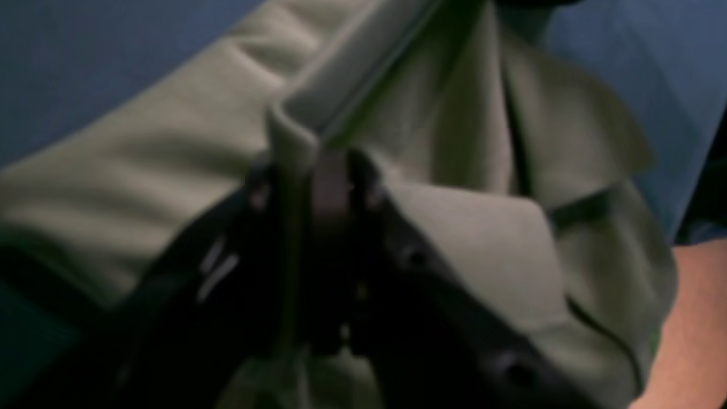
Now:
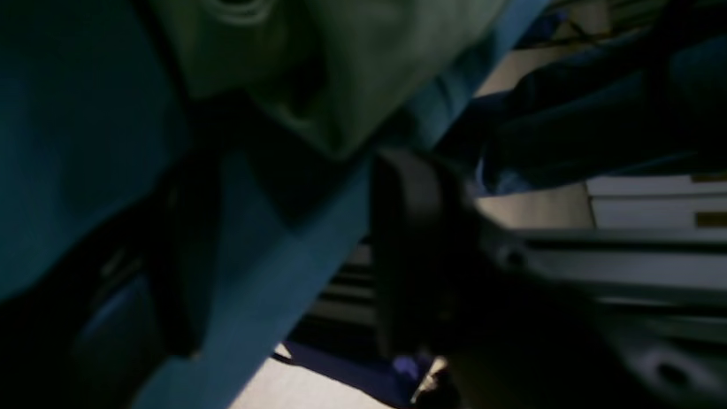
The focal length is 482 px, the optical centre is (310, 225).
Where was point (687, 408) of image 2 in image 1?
on the gripper
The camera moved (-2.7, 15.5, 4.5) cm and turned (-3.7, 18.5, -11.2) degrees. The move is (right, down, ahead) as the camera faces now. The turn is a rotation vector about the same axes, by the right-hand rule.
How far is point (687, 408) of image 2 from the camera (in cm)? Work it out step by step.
Match in image 1: it moves with the camera, so can't triangulate
Estimated depth: about 5.1 cm
